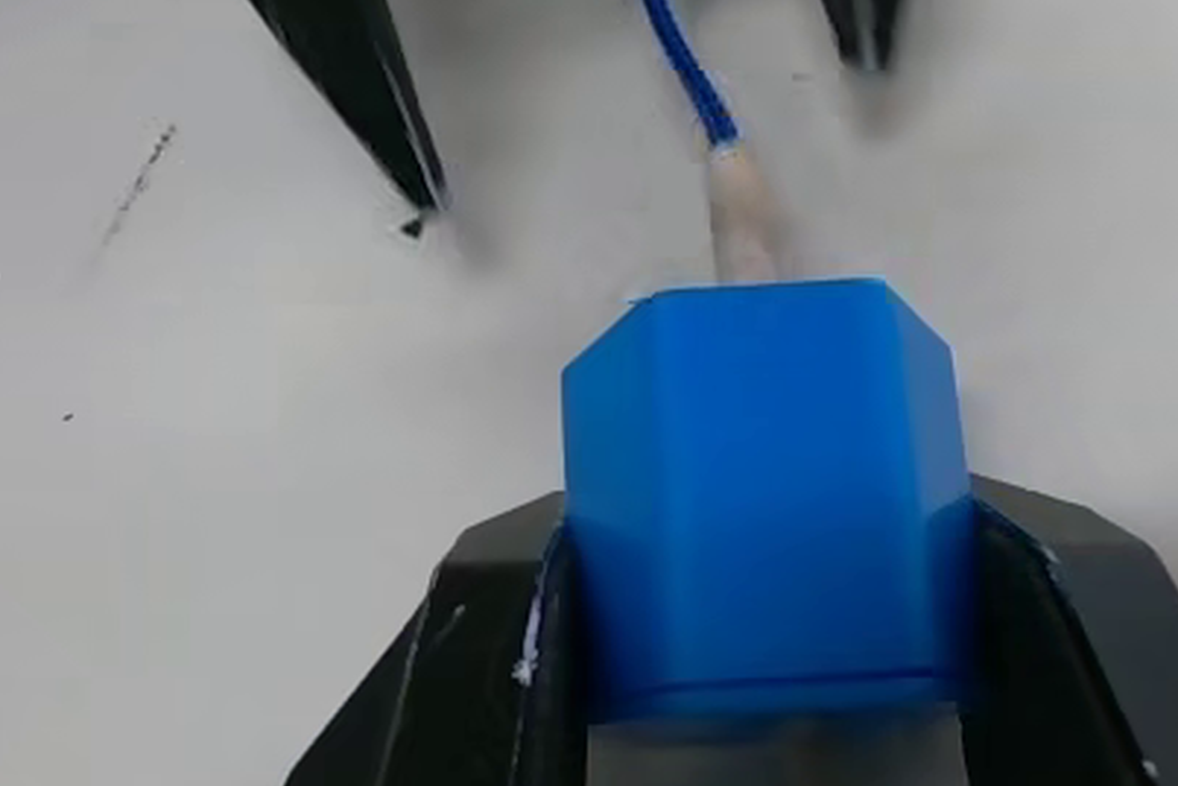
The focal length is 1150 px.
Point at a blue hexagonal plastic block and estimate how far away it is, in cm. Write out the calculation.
Pixel: (764, 436)
Edges: (756, 288), (780, 714)
Span in pixels = sqrt((780 - 756)^2 + (714 - 288)^2) = 427 px
True span ≈ 3.0 cm
Distance = focal length * true span / span in pixels = 1150 * 3.0 / 427 = 8.1 cm
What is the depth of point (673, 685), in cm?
7.6
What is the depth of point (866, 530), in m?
0.08
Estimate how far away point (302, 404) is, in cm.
11.2
